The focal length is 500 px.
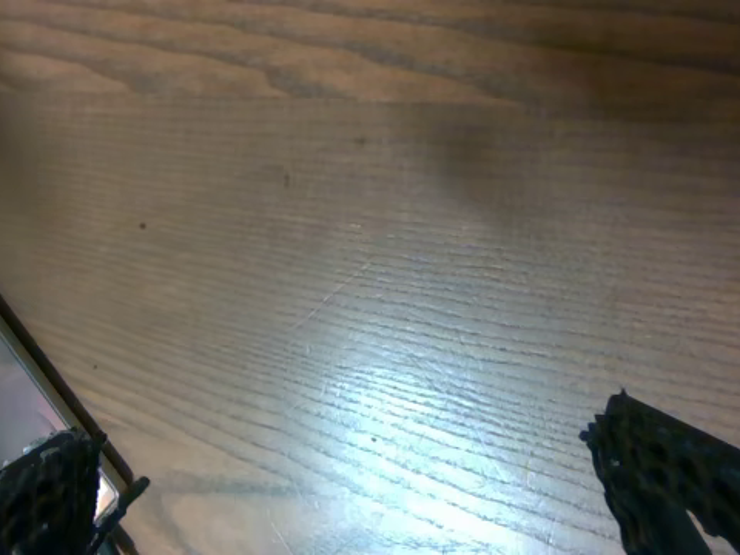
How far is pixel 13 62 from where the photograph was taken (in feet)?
0.86

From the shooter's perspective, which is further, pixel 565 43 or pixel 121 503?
pixel 121 503

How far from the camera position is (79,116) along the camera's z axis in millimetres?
252

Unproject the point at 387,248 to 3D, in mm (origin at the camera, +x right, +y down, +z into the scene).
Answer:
(7, -12, 211)

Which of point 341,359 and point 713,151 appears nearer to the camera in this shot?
point 713,151

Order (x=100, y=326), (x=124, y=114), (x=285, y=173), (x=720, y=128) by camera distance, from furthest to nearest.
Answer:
(x=100, y=326)
(x=124, y=114)
(x=285, y=173)
(x=720, y=128)

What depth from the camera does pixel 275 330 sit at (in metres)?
0.23

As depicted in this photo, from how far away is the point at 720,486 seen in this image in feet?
0.23

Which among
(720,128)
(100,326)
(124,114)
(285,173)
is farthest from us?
(100,326)

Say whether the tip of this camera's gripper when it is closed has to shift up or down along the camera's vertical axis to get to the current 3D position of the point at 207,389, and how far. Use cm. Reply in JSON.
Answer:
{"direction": "down", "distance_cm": 2.2}

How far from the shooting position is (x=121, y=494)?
27.3 centimetres

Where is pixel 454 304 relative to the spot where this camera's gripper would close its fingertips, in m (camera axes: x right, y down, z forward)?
(0.042, -0.024, 0.110)

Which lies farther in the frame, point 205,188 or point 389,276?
point 205,188

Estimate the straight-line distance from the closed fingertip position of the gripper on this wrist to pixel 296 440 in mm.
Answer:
149

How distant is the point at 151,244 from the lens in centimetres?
24.7

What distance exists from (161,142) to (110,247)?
0.211ft

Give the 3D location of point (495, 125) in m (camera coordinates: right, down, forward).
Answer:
(0.047, -0.057, 0.193)

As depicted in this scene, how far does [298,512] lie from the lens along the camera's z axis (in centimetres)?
23.9

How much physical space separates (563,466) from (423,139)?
139 mm

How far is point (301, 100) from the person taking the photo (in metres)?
0.21

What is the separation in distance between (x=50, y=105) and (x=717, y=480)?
0.31 m

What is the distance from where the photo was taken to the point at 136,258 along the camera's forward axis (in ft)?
0.82

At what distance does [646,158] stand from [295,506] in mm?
209

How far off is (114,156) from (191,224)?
59 mm

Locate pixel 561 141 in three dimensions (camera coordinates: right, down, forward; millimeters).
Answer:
(69, -50, 187)

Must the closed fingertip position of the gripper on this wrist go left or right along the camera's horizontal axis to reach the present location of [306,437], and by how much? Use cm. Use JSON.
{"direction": "left", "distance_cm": 2.2}

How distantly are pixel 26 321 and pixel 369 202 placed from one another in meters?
0.22
